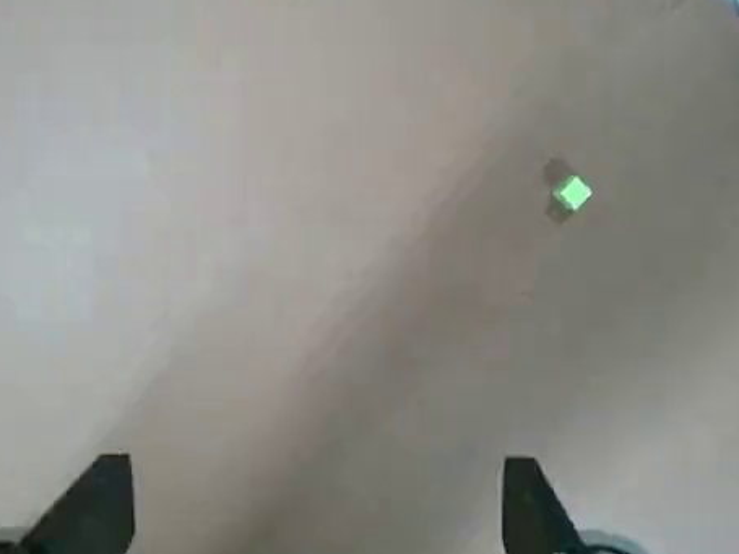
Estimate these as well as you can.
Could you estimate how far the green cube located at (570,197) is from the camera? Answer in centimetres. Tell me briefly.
The green cube located at (570,197) is at a depth of 53.4 cm.
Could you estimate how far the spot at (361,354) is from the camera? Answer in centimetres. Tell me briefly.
The spot at (361,354) is at a depth of 56.1 cm.
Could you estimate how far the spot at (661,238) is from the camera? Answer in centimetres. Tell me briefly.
The spot at (661,238) is at a depth of 56.8 cm.
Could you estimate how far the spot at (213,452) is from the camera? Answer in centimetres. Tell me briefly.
The spot at (213,452) is at a depth of 56.4 cm.
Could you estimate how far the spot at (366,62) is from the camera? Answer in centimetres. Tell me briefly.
The spot at (366,62) is at a depth of 52.2 cm.
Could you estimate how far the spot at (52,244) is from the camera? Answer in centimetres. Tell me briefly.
The spot at (52,244) is at a depth of 52.3 cm.
